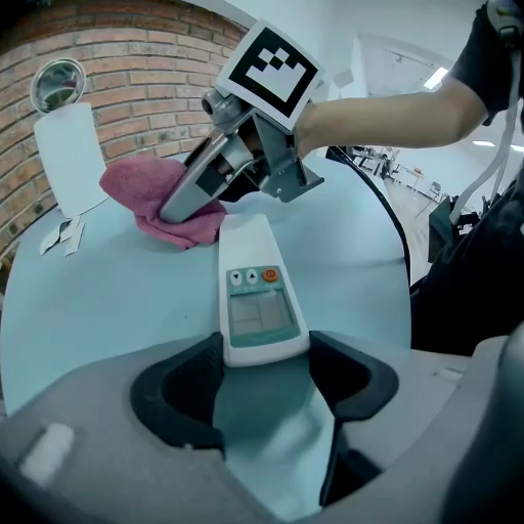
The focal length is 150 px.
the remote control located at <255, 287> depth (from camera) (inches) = 4.3
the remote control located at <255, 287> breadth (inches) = 2.1
